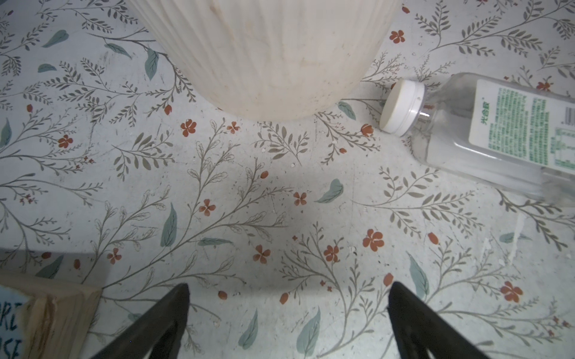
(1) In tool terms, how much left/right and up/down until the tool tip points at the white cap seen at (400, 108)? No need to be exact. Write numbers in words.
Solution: right: nine centimetres; up: six centimetres
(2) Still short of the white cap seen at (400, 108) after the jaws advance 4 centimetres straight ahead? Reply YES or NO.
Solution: YES
